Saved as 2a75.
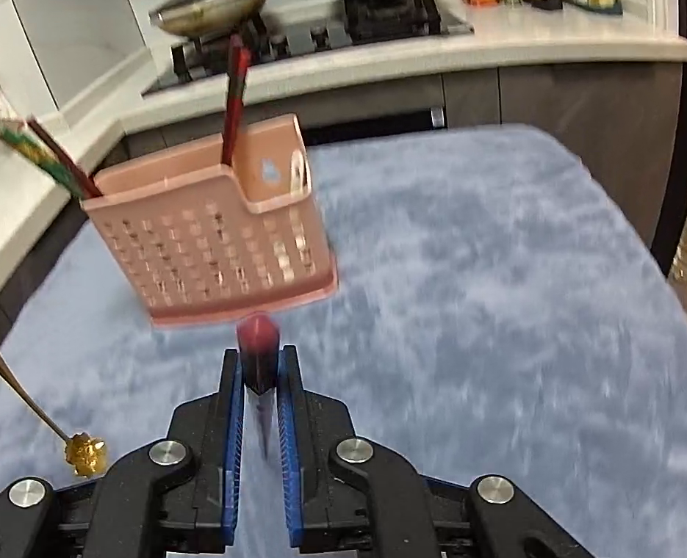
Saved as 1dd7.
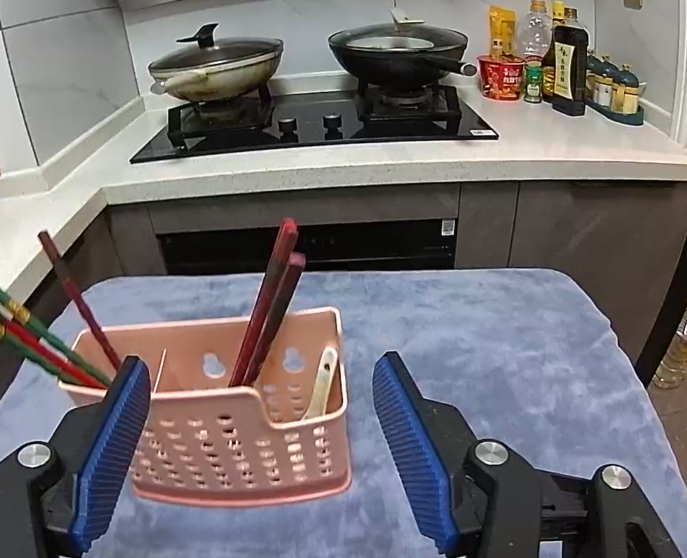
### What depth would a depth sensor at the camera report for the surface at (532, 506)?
Depth: 7.1 centimeters.

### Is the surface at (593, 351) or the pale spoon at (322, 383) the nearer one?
The pale spoon at (322, 383) is closer to the camera.

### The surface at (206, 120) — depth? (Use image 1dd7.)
97.5 centimeters or so.

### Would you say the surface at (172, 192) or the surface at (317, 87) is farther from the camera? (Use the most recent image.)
My answer is the surface at (317, 87).

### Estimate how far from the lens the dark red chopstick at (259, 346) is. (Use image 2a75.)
Somewhere near 11.4 centimeters.

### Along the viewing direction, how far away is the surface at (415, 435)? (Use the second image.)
Somewhere near 9.5 centimeters.

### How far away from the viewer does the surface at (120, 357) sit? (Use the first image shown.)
The camera is 38.0 centimeters from the surface at (120, 357).

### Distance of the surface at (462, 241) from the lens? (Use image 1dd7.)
Approximately 87.1 centimeters.

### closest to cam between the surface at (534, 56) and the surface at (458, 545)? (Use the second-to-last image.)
Going with the surface at (458, 545).

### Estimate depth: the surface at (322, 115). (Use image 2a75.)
It's roughly 86.5 centimeters from the lens.

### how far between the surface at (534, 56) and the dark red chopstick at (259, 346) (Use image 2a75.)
Roughly 88.9 centimeters.

